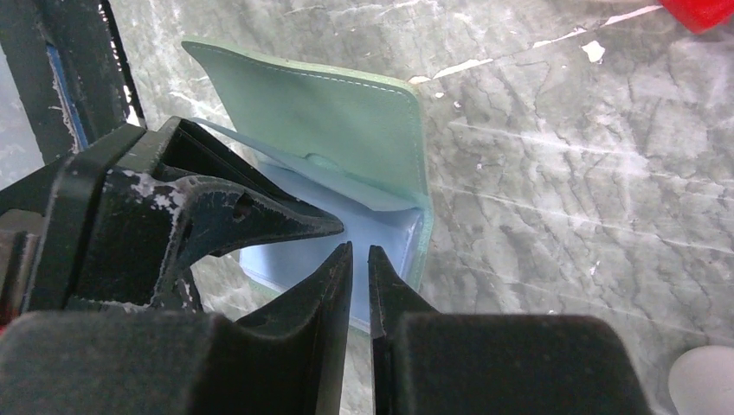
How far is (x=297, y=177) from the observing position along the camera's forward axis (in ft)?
0.655

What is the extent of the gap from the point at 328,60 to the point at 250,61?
0.040 m

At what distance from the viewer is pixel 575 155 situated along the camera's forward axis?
0.494 ft

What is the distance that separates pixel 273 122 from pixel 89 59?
6.70 inches

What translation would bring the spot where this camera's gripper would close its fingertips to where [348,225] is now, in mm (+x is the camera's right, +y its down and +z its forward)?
(-7, -9, 38)

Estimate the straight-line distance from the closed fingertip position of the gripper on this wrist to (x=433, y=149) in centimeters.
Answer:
6.1

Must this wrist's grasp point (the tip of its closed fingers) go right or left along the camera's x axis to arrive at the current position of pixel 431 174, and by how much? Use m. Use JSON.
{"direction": "right", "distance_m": 0.033}

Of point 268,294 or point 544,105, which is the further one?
point 268,294

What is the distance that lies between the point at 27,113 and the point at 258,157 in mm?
227

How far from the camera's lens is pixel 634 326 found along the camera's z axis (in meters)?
0.155

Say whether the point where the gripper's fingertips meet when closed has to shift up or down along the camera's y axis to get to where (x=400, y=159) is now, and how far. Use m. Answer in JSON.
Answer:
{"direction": "up", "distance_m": 0.039}

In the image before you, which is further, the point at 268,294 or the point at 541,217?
the point at 268,294

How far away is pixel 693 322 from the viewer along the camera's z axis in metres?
0.146

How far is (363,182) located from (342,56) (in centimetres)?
6.2

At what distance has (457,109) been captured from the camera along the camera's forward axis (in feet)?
0.541

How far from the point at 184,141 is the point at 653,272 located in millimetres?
189

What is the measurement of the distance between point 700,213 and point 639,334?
54 mm

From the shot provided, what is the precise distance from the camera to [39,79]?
0.274 m

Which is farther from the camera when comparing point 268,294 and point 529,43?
point 268,294

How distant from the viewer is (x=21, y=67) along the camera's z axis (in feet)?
0.920

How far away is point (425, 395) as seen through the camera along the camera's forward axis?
2.9cm

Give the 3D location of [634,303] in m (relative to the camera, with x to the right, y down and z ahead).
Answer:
(0.108, 0.041, 0.153)

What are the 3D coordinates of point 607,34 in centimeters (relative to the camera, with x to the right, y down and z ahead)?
(8.6, -6.3, 13.7)

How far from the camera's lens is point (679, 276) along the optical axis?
14.5cm

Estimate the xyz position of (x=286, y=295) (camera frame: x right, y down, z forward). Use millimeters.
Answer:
(-21, 22, 93)
